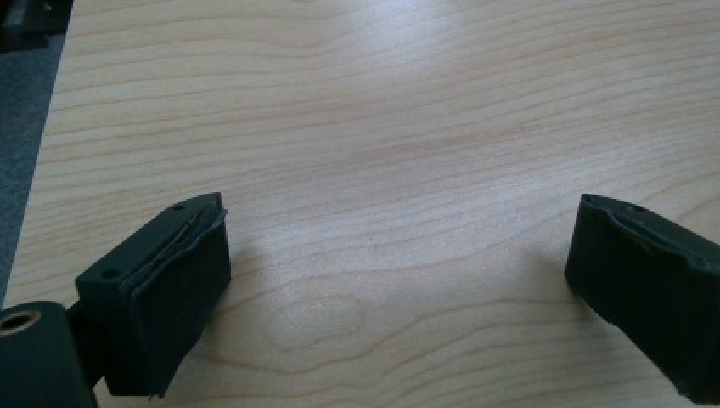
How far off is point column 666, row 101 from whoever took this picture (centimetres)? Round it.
12 centimetres.
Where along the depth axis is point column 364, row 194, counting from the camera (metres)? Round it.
It's roughly 0.11 metres from the lens.
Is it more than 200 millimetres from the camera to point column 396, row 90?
No.
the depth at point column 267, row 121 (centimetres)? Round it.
About 12 centimetres from the camera.
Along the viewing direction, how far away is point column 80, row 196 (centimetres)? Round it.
Maybe 11 centimetres.
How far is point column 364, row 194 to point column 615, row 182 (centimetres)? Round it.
I'd say 8 centimetres.
